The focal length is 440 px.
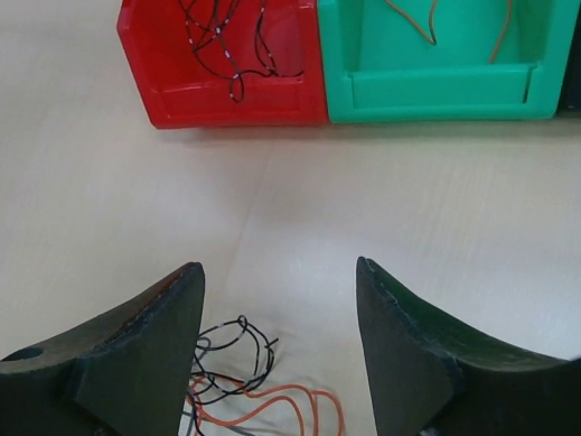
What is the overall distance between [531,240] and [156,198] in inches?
9.40

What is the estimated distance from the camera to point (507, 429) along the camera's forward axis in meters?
0.050

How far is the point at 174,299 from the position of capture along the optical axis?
0.111 m

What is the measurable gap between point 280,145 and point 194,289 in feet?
0.591

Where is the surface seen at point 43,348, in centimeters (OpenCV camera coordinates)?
(-4.4, 2.3, 7.9)

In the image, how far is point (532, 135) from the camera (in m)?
0.254

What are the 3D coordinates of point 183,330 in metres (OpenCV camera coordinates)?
(-0.029, 0.030, 0.119)

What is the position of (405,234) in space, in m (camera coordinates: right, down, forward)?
(0.068, 0.010, 0.259)

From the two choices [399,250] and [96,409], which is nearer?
[96,409]

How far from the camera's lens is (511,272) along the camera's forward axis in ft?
0.783

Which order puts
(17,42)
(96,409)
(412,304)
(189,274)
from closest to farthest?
(96,409), (412,304), (189,274), (17,42)

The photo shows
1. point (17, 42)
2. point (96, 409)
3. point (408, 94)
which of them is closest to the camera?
point (96, 409)

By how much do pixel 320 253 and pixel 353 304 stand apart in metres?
0.036

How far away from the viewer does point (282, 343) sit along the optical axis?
10.32 inches

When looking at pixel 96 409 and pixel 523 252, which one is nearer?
pixel 96 409

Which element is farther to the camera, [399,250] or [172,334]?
[399,250]

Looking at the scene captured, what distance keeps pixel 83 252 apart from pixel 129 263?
0.132ft

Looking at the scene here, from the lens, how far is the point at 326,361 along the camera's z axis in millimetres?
253

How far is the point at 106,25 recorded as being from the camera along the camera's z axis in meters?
0.368

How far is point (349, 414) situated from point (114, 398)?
194 mm

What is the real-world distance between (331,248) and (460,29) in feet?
0.531

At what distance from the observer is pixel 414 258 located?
25.4 centimetres

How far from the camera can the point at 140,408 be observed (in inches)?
3.45
